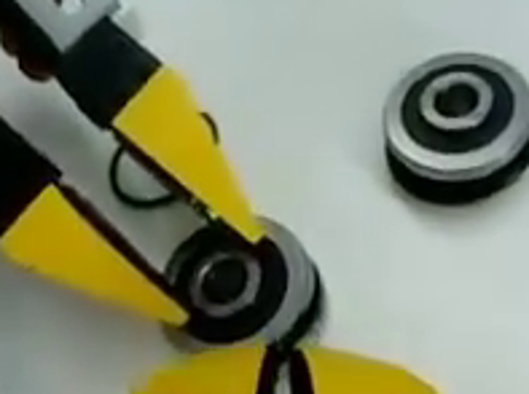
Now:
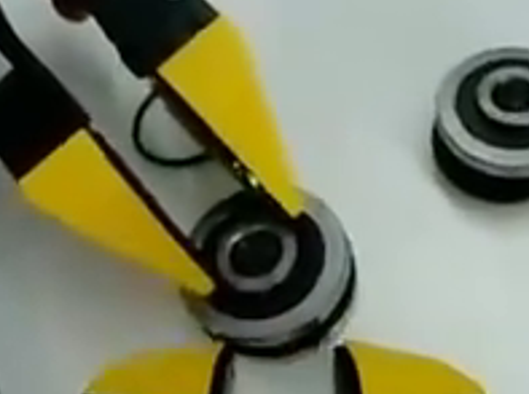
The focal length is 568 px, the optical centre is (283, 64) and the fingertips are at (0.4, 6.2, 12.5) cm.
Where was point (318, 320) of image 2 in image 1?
[284, 335]
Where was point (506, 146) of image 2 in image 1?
[452, 151]
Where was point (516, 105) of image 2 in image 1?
[460, 111]
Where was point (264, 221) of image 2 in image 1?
[228, 250]
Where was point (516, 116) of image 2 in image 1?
[461, 121]
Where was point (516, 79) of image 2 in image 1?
[458, 84]
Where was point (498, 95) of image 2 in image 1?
[440, 103]
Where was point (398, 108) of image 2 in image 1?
[351, 125]
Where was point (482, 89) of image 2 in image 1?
[424, 99]
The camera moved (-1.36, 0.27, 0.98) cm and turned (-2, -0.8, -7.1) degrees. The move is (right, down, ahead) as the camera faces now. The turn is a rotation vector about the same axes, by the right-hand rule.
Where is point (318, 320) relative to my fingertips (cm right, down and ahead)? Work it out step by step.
In image 1: (284, 335)
Lens distortion: too large to triangulate
Depth by eye ≈ 11.6 cm
Right of the camera ≈ 0.8 cm
Down from the camera ≈ 5.7 cm
From the fingertips = (right, down, depth) - fingertips = (0.8, 5.7, 11.6) - (0.4, 6.2, 12.5) = (0.4, -0.5, -0.9) cm
Is that point where the fingertips would close? yes
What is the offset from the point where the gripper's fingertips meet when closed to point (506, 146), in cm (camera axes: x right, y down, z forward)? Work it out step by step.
In image 1: (452, 151)
Lens distortion: too large to triangulate
Depth by eye ≈ 13.2 cm
Right of the camera ≈ 5.5 cm
Down from the camera ≈ 2.0 cm
From the fingertips = (right, down, depth) - fingertips = (5.5, 2.0, 13.2) - (0.4, 6.2, 12.5) = (5.1, -4.2, 0.7) cm
Is that point where the fingertips would close? no
